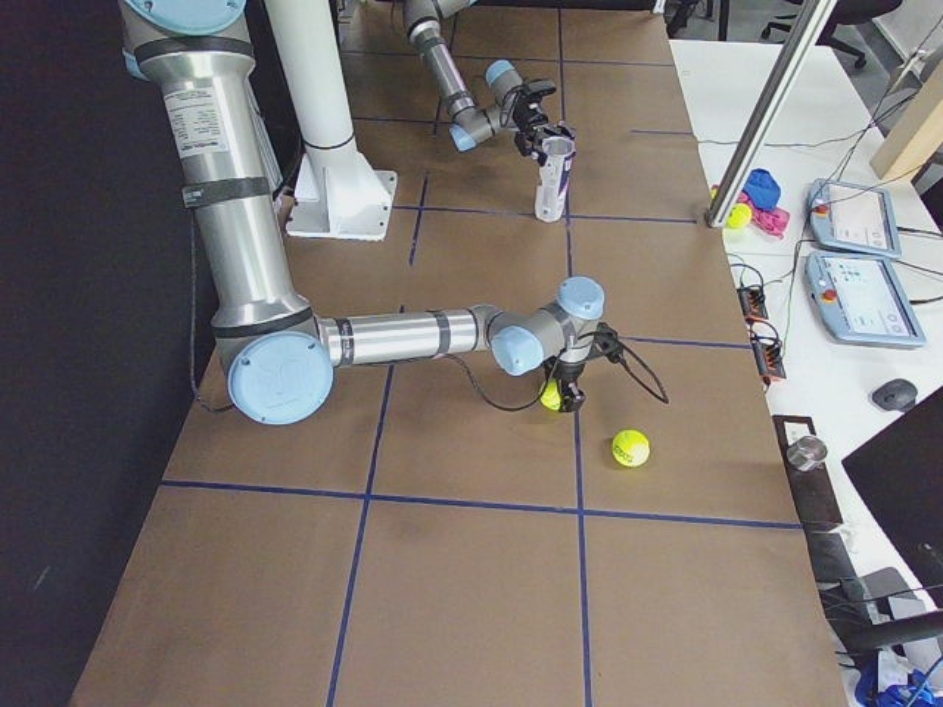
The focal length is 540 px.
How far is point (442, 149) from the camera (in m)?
1.635
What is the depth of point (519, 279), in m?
1.342
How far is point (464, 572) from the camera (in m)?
0.949
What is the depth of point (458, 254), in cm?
139.2
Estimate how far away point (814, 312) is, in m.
1.399
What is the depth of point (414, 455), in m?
1.071
